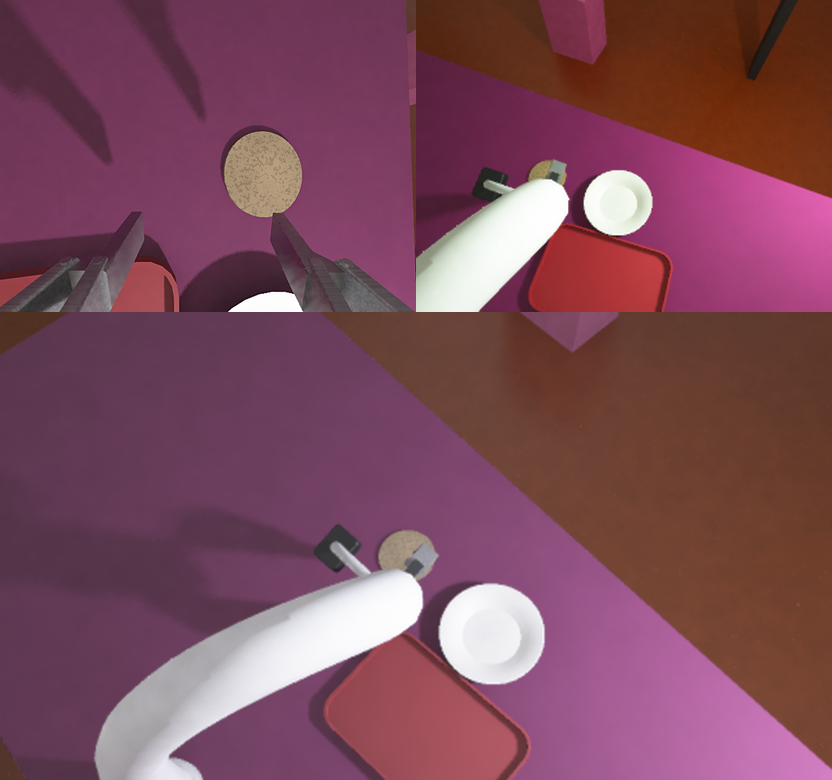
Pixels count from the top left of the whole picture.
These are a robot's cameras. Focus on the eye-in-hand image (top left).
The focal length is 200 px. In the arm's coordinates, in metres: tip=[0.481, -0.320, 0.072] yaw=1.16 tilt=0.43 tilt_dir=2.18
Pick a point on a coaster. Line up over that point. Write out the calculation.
Coaster: at (263, 174)
Spot straight below the gripper: (195, 213)
Error right in the picture: about 0.069 m
Error up in the picture: about 0.039 m
Picture right, in the arm's axes = (cos(yaw), sin(yaw)) = (cos(1.16), sin(1.16)) = (0.399, 0.917)
Picture up, in the arm's axes = (-sin(yaw), cos(yaw)) = (-0.917, 0.399)
Move = error right * picture right + error up * picture up = 0.069 * (0.399, 0.917) + 0.039 * (-0.917, 0.399) = (-0.008, 0.079) m
Goal = tip + move = (0.481, -0.320) + (-0.008, 0.079) = (0.473, -0.241) m
Length of the move = sqrt((-0.008)^2 + 0.079^2) = 0.079 m
Lined up already (within 0.02 m)? 0.079 >= 0.02, so no
